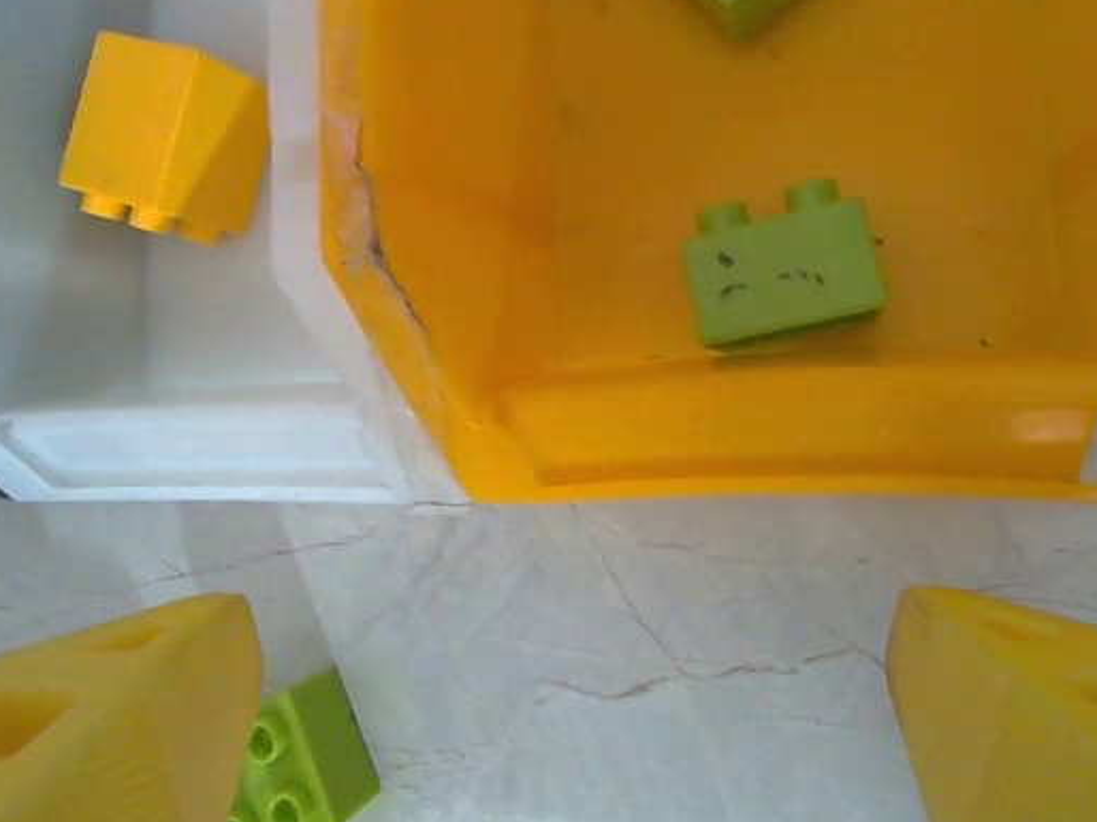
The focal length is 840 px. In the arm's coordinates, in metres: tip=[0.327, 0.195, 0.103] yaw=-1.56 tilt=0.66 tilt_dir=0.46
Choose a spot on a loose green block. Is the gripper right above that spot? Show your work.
Loose green block: pixel (301, 776)
Going straight down, the gripper lands at: (706, 534)
Error right in the image ≈ -0.088 m
Error up in the image ≈ -0.054 m
Image right, in the arm's axes = (cos(yaw), sin(yaw)) = (cos(-1.56), sin(-1.56)) = (0.011, -1.000)
Image up, in the arm's axes = (-sin(yaw), cos(yaw)) = (1.000, 0.011)
Move = error right × image right + error up × image up = -0.088 × (0.011, -1.000) + (-0.054) × (1.000, 0.011) = (-0.055, 0.087) m
New position = tip + move = (0.327, 0.195) + (-0.055, 0.087) = (0.272, 0.282) m
Distance to move = √((-0.055)² + 0.087²) = 0.103 m
Lined up (within 0.02 m)? 0.103 ≥ 0.02, so no
